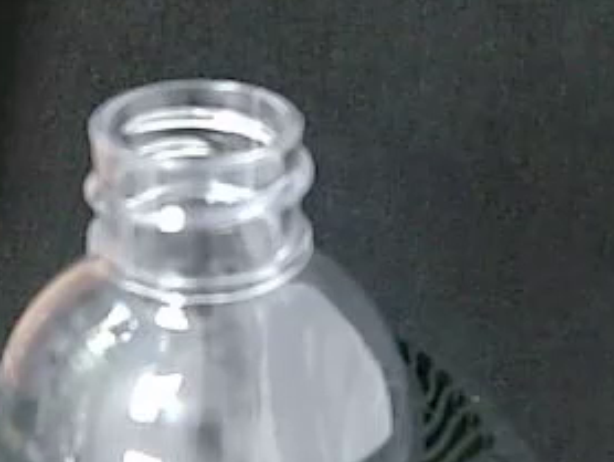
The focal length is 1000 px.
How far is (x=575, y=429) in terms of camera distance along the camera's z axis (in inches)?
10.74

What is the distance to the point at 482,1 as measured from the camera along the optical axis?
268 millimetres

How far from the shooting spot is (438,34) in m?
0.27

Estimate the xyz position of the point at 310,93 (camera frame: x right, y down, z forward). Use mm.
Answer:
(1, -36, 261)

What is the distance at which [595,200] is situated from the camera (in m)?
0.27

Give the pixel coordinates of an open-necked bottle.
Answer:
[202,257]

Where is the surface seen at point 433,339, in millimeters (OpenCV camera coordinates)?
(33, 28, 266)

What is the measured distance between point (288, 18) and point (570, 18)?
2.99 inches

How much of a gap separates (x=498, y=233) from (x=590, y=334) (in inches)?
1.46

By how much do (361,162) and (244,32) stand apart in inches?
1.79

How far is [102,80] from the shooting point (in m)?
0.25

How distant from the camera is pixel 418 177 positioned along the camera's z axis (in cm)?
26.6

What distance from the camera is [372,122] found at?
0.26m

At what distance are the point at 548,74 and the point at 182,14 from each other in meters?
0.10

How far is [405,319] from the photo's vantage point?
265 millimetres
